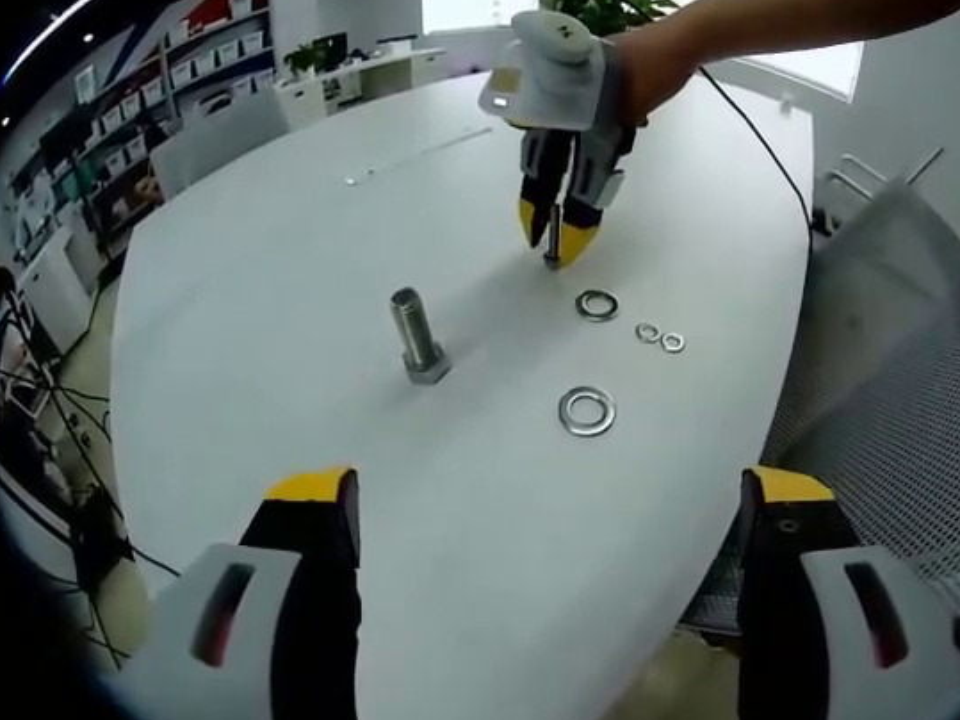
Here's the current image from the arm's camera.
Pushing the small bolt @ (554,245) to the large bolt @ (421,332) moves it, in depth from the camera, closer
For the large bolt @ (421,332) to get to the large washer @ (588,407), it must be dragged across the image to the right.
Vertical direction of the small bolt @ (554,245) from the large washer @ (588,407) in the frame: up
